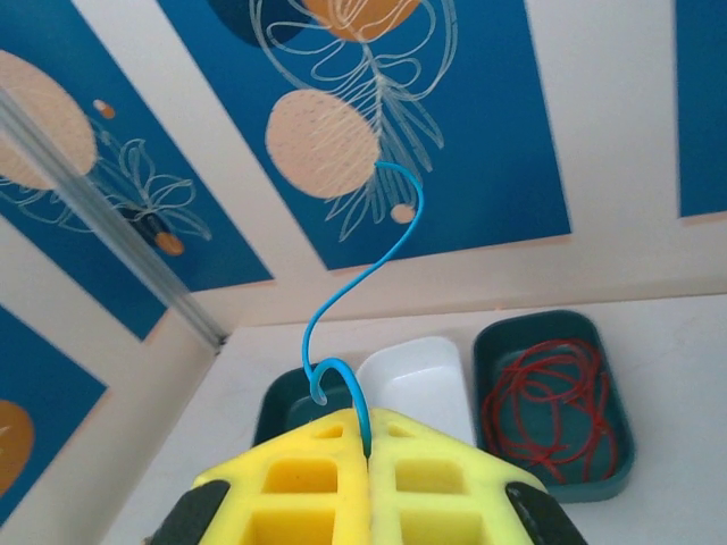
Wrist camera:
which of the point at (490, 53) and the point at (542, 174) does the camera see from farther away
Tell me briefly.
The point at (542, 174) is further away.
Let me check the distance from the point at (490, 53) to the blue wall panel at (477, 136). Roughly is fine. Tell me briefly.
Roughly 0.10 metres in a straight line.
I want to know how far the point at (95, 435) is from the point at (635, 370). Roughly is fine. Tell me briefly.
About 0.90 metres apart.
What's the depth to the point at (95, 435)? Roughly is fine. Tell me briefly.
Its depth is about 0.82 metres.
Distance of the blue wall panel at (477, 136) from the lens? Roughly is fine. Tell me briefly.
Looks like 0.57 metres.
